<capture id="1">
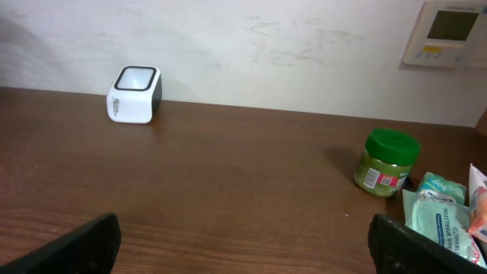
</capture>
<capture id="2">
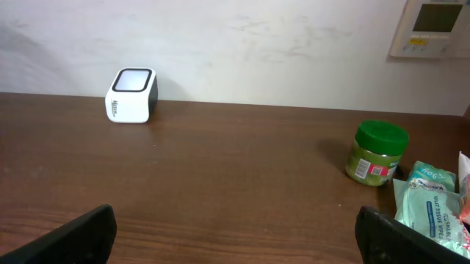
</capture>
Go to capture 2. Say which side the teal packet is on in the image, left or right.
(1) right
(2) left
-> 1
